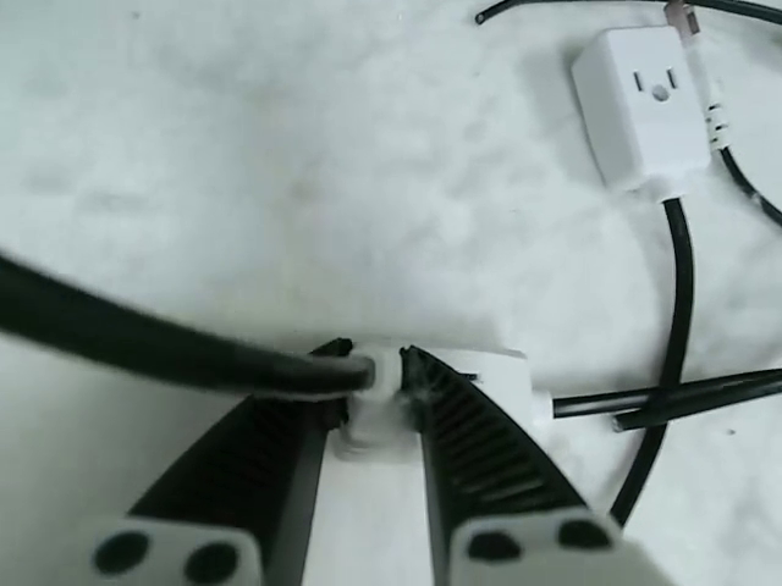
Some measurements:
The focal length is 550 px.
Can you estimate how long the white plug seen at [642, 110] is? 5.5 cm
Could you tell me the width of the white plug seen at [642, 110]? 3.5 cm
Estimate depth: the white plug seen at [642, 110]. 17.0 cm
